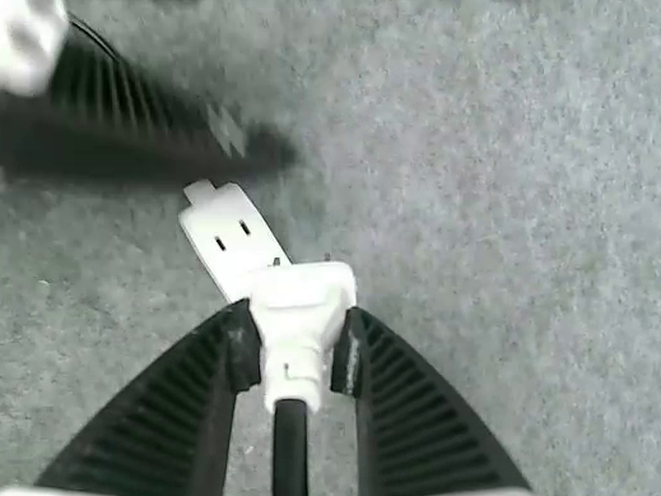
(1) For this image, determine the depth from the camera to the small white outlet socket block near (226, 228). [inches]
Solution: It's about 9 inches away.
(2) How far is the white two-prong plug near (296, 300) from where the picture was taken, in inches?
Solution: The white two-prong plug near (296, 300) sits about 5 inches away.
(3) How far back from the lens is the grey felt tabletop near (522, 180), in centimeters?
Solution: It's about 30 centimeters away.
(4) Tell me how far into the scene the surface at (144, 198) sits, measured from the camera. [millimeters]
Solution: The camera is 240 millimeters from the surface at (144, 198).
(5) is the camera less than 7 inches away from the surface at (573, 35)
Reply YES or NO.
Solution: NO
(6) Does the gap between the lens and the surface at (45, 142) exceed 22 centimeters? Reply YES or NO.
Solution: NO
